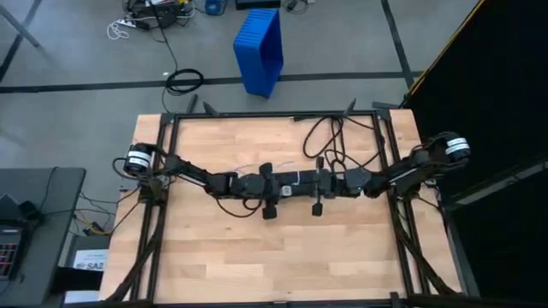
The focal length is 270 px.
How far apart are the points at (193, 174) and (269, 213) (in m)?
0.28
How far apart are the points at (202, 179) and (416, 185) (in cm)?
67.5
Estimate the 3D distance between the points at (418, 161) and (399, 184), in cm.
23.2
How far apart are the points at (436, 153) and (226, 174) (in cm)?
60.7
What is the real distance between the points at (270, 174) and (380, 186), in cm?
33.4
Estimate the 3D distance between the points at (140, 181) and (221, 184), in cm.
23.6
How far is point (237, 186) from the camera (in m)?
0.82
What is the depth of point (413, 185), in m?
0.88
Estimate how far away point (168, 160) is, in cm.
70.6
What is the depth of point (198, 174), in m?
0.77
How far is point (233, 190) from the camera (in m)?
0.82
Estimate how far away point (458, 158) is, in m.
0.68
